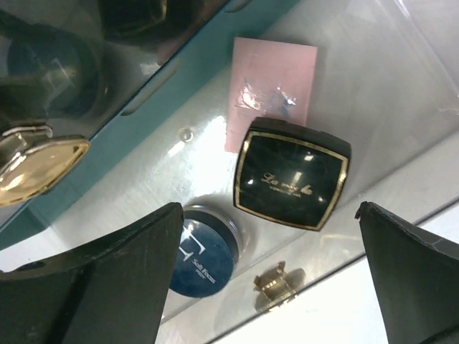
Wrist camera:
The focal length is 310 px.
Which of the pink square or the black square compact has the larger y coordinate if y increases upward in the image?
the pink square
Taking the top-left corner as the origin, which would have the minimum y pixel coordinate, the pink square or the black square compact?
the pink square
